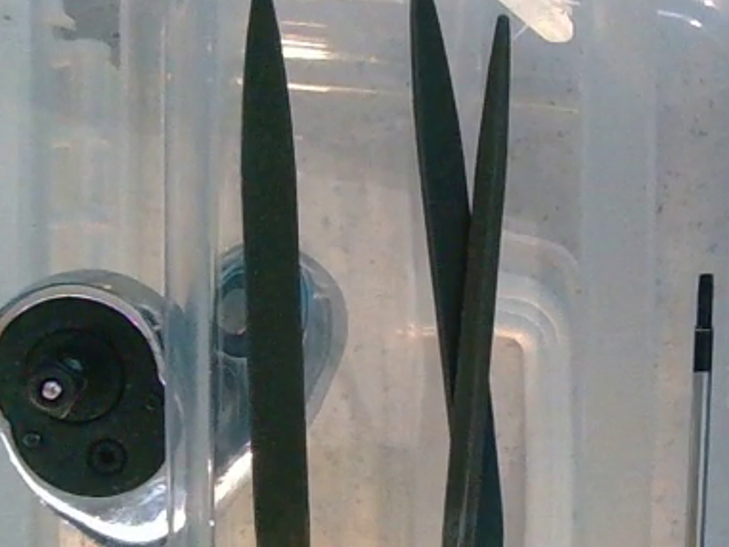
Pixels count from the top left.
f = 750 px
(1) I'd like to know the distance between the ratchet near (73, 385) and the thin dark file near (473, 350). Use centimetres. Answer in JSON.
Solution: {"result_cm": 5.5}
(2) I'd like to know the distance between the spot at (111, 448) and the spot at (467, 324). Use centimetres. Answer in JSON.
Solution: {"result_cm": 5.3}
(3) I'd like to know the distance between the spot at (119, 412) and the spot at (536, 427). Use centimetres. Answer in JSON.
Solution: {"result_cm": 15.1}
